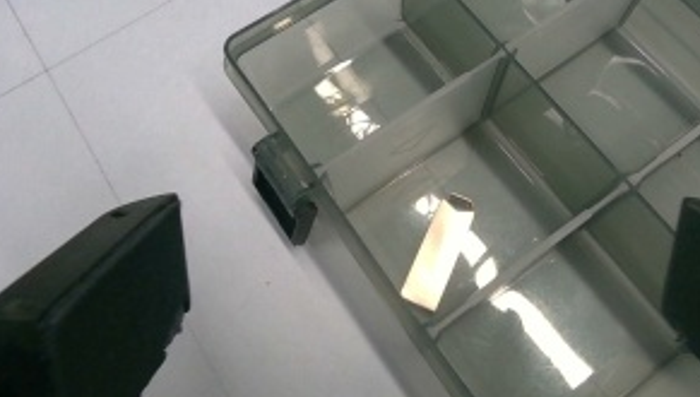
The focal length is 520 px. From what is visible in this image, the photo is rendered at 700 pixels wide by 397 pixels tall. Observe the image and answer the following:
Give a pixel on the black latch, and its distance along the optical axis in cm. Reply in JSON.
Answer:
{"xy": [285, 191], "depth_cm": 14.5}

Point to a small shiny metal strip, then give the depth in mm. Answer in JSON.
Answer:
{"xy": [436, 256], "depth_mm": 161}

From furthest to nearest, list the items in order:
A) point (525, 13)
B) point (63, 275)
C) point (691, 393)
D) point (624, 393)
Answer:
point (525, 13)
point (624, 393)
point (691, 393)
point (63, 275)

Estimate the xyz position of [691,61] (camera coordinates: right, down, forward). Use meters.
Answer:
(0.122, -0.049, 0.179)

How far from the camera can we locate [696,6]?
154mm

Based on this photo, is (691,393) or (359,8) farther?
(359,8)

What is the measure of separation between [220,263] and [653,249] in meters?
0.128

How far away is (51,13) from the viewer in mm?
208

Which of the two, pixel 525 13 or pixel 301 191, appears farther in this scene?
pixel 525 13

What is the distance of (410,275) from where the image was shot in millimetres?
160

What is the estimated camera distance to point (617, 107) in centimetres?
17.6

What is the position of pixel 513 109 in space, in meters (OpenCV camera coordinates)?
(0.050, -0.027, 0.157)

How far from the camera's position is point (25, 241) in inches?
7.09

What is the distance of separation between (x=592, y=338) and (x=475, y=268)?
0.133 ft

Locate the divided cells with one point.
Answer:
(540, 85)

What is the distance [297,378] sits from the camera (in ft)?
0.520

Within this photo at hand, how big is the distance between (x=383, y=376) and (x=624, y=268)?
0.081 metres

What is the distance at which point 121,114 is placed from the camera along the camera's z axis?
0.192 m

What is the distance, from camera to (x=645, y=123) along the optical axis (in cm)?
17.4

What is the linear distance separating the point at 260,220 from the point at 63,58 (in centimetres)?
10.2
